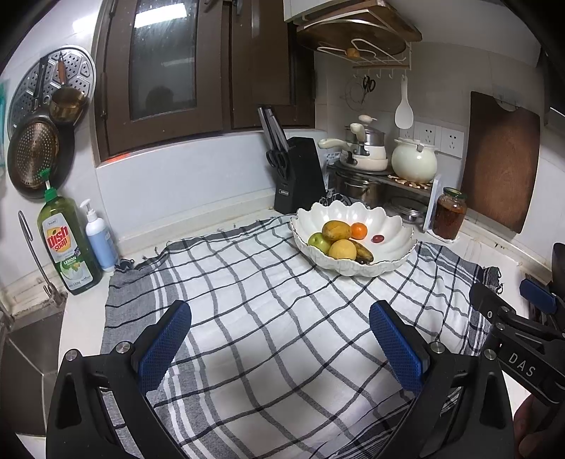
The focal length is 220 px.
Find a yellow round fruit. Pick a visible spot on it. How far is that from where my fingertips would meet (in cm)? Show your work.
Where the fingertips would meet: at (279, 296), depth ≈ 13.1 cm
Yellow round fruit: at (342, 249), depth ≈ 39.8 cm
Ahead = object depth − fingertip depth = 39.8 − 13.1 = 26.7 cm
Right of the fingertips ≈ 11.7 cm
Down from the fingertips ≈ -1.7 cm
Total distance = √(ahead² + right² + down²) = √(26.7² + 11.7² + (-1.7)²) = 29.2 cm
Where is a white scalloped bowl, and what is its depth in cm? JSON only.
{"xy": [389, 254], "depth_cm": 45.1}
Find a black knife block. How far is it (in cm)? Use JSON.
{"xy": [304, 187], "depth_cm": 63.2}
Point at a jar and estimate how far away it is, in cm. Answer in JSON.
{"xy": [450, 209], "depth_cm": 47.4}
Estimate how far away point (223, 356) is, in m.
0.265
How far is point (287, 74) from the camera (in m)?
0.626
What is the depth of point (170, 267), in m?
0.444
